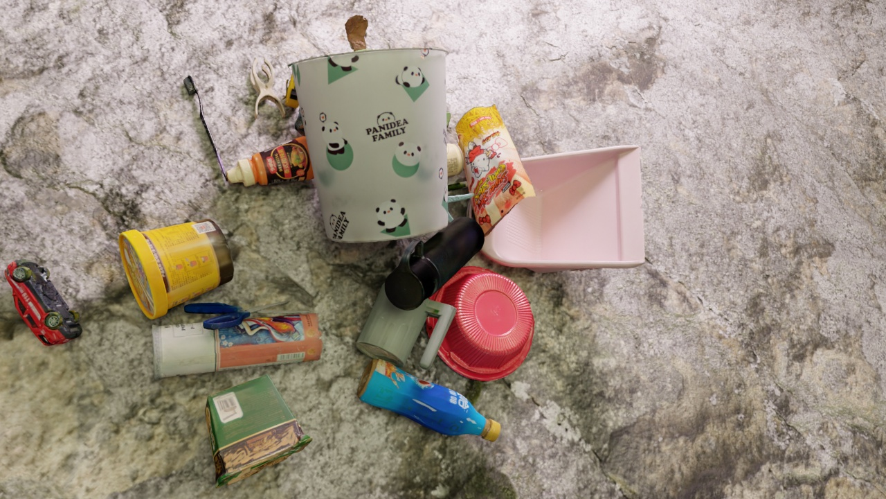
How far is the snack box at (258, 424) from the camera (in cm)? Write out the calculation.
Edges: (215, 479), (310, 437)
True span across the view ≈ 13.3 cm
Apparent span = √((310 - 215)² + (479 - 437)²) = 104 px
Focal length ≈ 640 px
Distance from the camera = focal length × true span / apparent span = 640 × 13.3 / 104 = 81.8 cm
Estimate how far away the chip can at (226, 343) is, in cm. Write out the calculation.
Edges: (153, 352), (321, 338)
True span across the view ≈ 22.8 cm
Apparent span = √((321 - 153)² + (352 - 338)²) = 169 px
Distance from the camera = focal length × true span / apparent span = 640 × 22.8 / 169 = 86.3 cm
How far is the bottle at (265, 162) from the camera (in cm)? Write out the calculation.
Edges: (226, 175), (309, 157)
True span across the view ≈ 13.1 cm
Apparent span = √((309 - 226)² + (175 - 157)²) = 85 px
Distance from the camera = focal length × true span / apparent span = 640 × 13.1 / 85 = 98.6 cm
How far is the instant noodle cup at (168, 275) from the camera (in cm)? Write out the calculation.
Edges: (127, 279), (228, 244)
True span across the view ≈ 14.2 cm
Apparent span = √((228 - 127)² + (279 - 244)²) = 107 px
Distance from the camera = focal length × true span / apparent span = 640 × 14.2 / 107 = 84.9 cm
